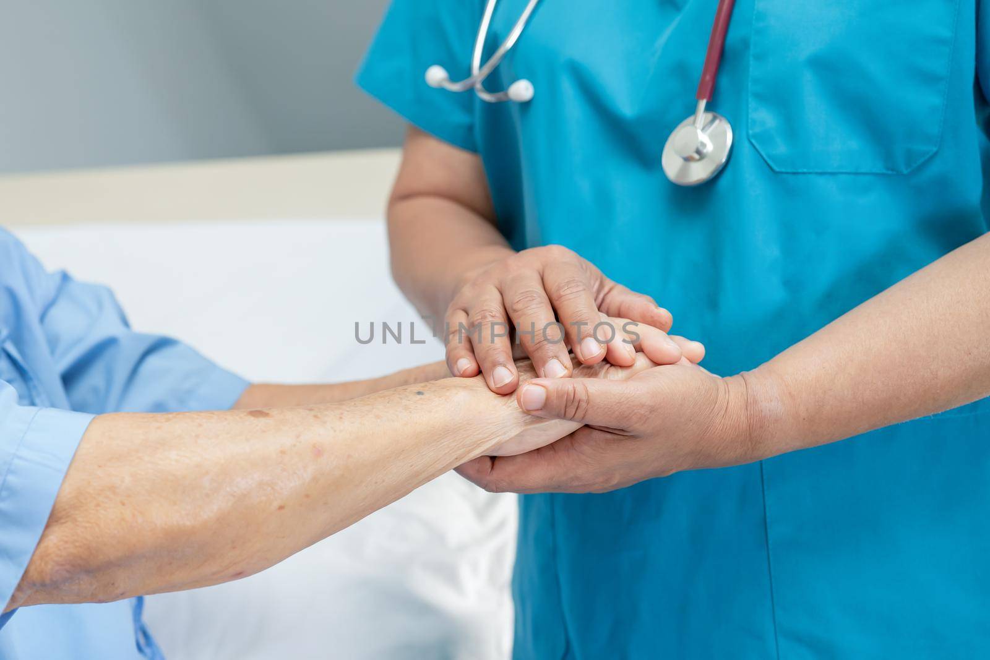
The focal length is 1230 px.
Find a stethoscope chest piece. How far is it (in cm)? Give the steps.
Location: (697, 148)
Opposite edges: (671, 180), (724, 117)
Size in the image = sqrt((724 - 671)^2 + (180 - 117)^2) = 82 px
Actual size ≈ 4.6 cm
Distance from the camera = focal length * actual size / size in the image = 1230 * 4.6 / 82 = 69.0 cm
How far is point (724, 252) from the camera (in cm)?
69.5
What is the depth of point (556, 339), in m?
0.715
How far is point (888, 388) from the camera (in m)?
0.639
